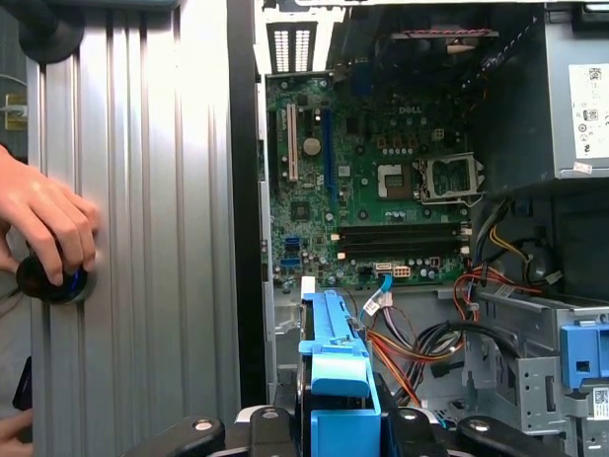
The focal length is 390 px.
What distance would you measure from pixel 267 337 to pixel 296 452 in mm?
205

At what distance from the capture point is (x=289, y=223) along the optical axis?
44.7 centimetres

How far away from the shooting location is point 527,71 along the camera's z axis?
34.5 centimetres

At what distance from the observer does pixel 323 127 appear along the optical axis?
451 mm

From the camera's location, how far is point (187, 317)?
1.505 ft

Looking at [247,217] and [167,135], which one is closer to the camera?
[247,217]

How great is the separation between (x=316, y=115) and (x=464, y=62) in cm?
16.1

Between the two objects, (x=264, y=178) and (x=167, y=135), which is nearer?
(x=264, y=178)

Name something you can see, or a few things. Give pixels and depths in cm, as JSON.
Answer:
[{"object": "disk", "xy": [335, 364], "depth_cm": 12.5}, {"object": "dark round knob", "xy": [52, 281], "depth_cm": 39.5}]

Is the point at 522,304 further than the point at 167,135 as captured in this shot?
No

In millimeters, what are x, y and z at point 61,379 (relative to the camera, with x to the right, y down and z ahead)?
(-283, 176, 450)

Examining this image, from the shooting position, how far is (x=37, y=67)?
1.535 ft

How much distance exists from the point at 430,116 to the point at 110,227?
1.309ft

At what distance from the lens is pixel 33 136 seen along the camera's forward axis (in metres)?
0.461

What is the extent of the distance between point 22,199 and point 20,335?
0.366 m

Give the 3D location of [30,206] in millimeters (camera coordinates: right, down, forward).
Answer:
(-280, -22, 397)

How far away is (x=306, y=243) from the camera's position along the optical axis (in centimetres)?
44.6

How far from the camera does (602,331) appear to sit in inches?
11.84
